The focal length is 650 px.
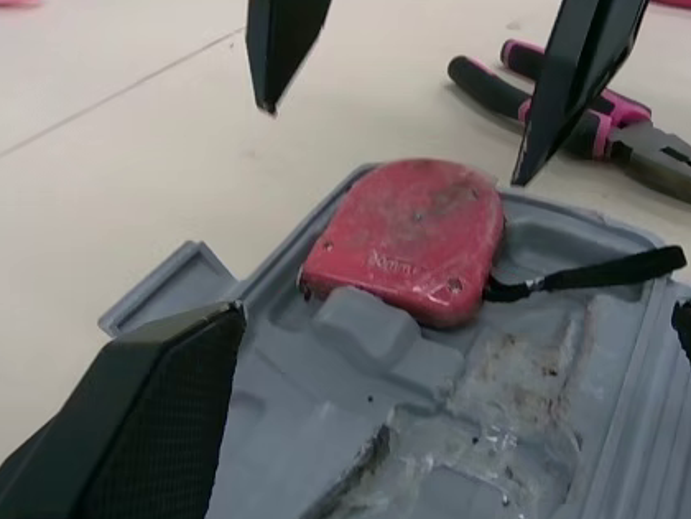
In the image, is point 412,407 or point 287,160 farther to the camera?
point 287,160

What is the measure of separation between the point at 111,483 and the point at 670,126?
292 mm

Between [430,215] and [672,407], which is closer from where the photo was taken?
[672,407]

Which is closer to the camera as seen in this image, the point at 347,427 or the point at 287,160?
the point at 347,427

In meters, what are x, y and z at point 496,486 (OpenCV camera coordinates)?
(0.037, 0.055, 0.155)

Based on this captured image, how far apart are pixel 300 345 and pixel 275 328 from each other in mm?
10

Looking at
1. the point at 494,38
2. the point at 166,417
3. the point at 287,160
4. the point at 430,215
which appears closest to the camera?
the point at 166,417

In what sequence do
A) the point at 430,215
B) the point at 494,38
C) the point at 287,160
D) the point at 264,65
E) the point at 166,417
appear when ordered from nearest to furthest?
1. the point at 166,417
2. the point at 264,65
3. the point at 430,215
4. the point at 287,160
5. the point at 494,38

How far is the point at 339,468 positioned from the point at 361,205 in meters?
0.094

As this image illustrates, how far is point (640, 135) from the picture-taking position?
268 millimetres

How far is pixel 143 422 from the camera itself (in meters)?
0.068

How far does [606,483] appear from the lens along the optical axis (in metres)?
0.150

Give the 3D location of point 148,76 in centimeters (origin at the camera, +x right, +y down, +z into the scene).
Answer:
(-11.0, -10.2, 37.7)

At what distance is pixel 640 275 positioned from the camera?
0.193 metres

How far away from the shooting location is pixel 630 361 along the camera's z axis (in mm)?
178

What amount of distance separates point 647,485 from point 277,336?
0.110 m

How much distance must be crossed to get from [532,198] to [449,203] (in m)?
0.032

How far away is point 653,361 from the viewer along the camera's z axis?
175 millimetres

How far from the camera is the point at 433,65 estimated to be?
0.354 m

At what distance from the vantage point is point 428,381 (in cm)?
17.9

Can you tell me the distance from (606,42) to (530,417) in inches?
3.77

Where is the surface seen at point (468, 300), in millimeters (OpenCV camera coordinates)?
(37, 12, 196)

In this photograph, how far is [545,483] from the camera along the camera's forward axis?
154 mm
